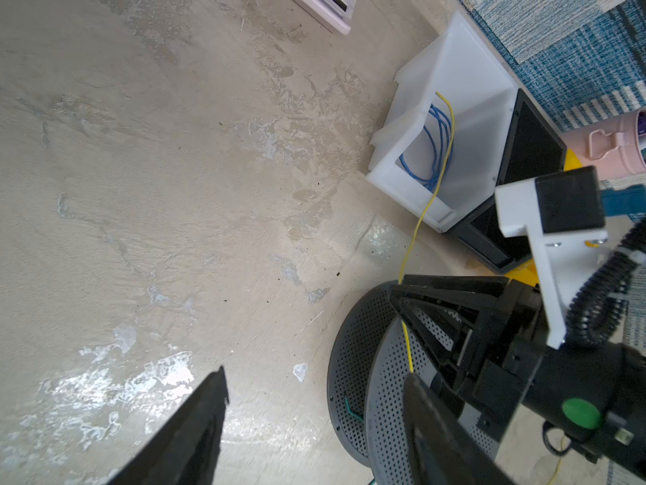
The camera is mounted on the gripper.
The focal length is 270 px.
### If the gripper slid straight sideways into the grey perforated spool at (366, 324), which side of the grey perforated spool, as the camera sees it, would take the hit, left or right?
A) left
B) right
A)

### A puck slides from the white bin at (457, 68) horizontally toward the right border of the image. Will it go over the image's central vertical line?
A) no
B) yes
A)

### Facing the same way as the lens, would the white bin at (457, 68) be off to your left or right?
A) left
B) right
B)

